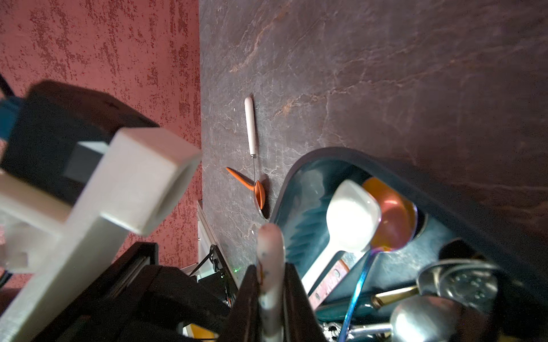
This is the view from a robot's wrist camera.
Prompt: Let me know the depth of the spot at x=91, y=31.
Response: 0.427 m

Prompt: Which is further off, the spot at x=155, y=267 or the handle @ x=270, y=245?
Response: the spot at x=155, y=267

Prompt: Could you estimate how far the spot at x=237, y=280 is from the camera?
Response: 0.437 m

Prompt: Camera distance of the spot at x=405, y=195?
Response: 0.073 m

